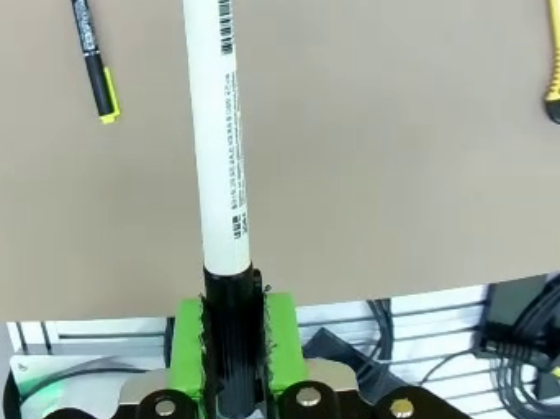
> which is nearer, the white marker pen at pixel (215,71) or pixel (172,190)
white marker pen at pixel (215,71)
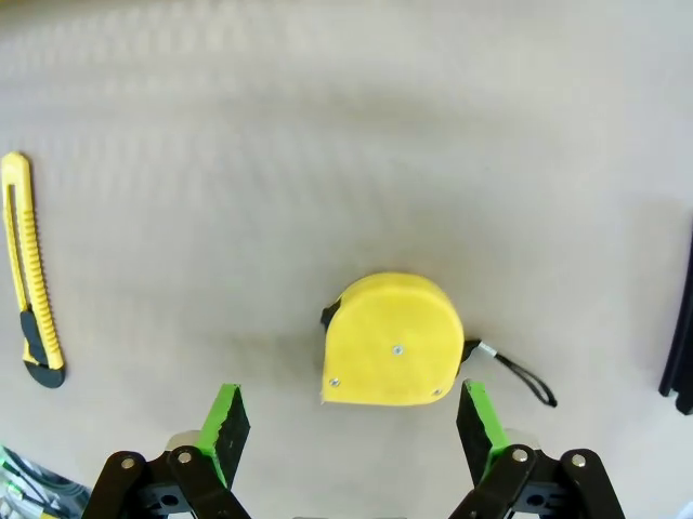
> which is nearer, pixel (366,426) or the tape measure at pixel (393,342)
tape measure at pixel (393,342)
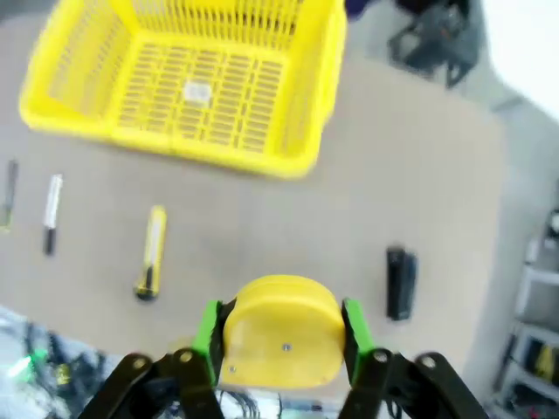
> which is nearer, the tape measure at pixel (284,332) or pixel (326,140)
tape measure at pixel (284,332)
